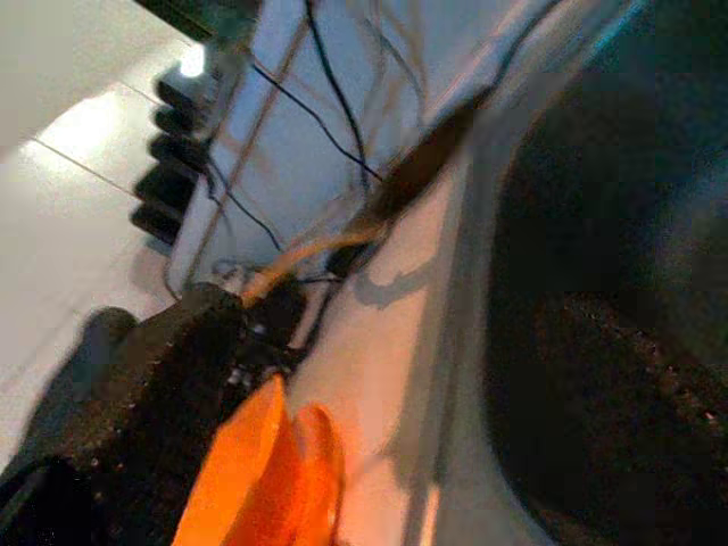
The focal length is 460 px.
Of pixel (x=224, y=117) and pixel (x=718, y=383), the one with the larger depth is pixel (x=224, y=117).
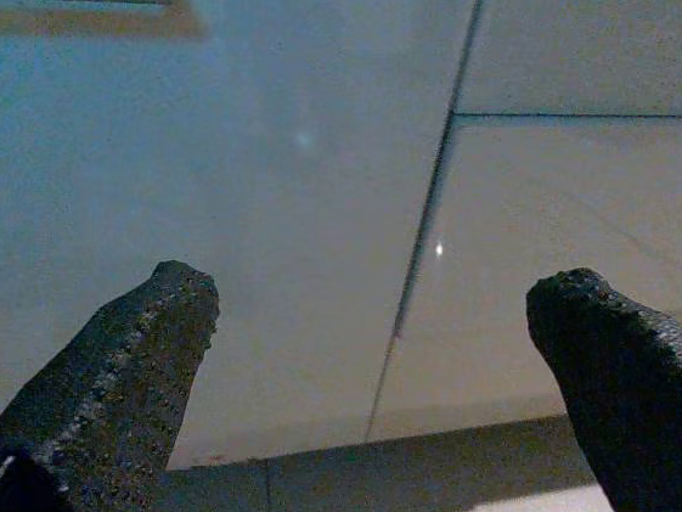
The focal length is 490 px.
Of pixel (x=614, y=448) and pixel (x=441, y=29), the one with the larger depth is pixel (x=441, y=29).
